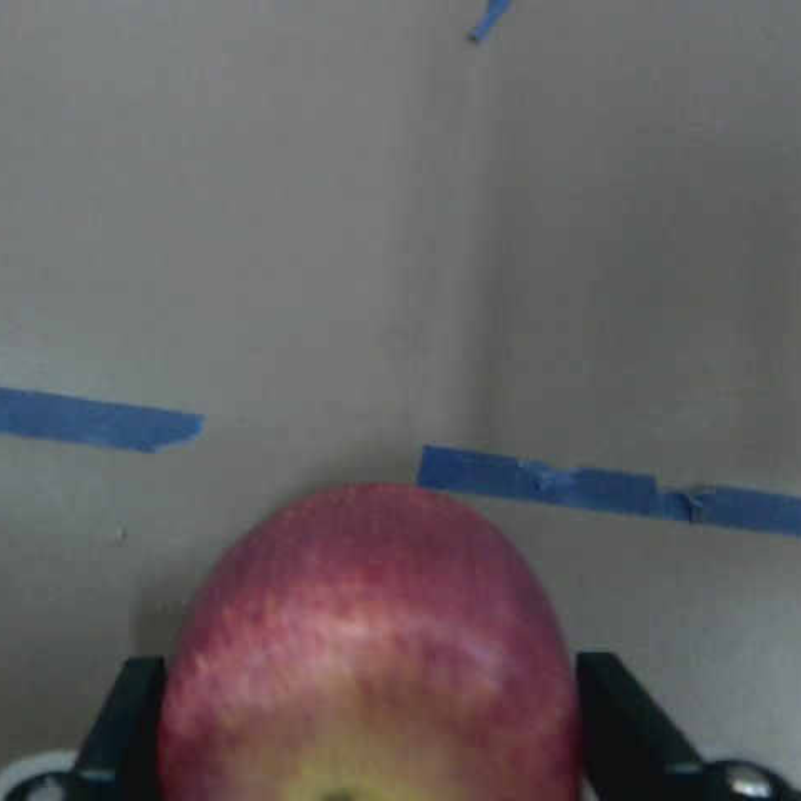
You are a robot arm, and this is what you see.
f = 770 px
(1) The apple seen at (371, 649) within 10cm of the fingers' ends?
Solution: yes
